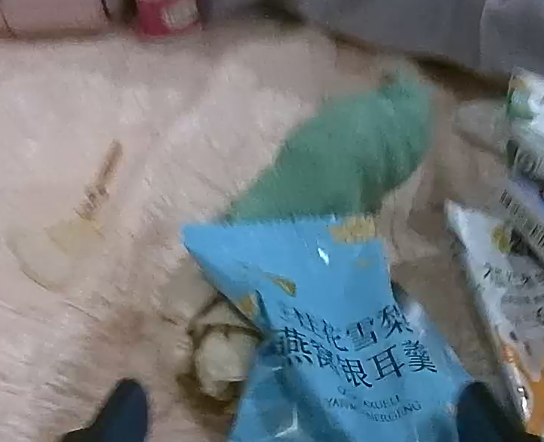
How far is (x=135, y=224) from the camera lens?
0.680 ft

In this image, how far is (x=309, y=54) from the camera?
305mm

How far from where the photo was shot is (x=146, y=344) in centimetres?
17.2

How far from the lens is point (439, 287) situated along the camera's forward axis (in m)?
0.197

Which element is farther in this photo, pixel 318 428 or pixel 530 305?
pixel 530 305

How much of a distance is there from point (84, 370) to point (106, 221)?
7.6cm

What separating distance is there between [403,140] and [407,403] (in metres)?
0.123

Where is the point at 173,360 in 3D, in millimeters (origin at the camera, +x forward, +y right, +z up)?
(137, -31, -42)

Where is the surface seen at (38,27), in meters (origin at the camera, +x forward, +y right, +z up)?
(0.339, -0.200, 0.169)

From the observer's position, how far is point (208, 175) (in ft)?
0.759

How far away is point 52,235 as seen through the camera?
0.688ft

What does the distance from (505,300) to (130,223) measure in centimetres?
16.4

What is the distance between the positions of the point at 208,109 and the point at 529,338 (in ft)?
0.656

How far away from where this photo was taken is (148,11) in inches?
12.63

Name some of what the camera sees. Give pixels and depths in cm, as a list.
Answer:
- blue snack pouch [347,374]: 11.9 cm
- knotted cream scrap [218,351]: 13.2 cm
- green cloth [353,149]: 19.0 cm

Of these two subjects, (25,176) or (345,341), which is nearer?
(345,341)

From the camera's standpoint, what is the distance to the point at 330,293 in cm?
14.6

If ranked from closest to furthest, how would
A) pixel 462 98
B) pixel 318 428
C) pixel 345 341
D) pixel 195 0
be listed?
1. pixel 318 428
2. pixel 345 341
3. pixel 462 98
4. pixel 195 0
